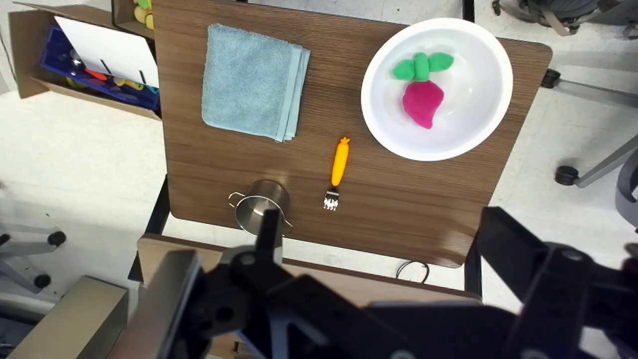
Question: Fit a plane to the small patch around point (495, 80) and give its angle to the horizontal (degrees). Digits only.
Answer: 52

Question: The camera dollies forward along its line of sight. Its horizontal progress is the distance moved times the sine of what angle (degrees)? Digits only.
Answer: 31

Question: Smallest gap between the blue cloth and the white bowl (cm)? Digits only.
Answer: 9

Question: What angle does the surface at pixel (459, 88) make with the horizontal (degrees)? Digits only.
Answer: 22

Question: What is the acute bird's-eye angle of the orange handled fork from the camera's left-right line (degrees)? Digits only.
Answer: 79

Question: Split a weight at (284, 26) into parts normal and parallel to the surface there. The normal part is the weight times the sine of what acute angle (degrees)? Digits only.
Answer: 90

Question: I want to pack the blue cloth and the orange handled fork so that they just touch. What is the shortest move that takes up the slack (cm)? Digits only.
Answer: 8

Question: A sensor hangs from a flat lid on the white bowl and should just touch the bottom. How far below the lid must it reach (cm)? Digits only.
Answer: 6

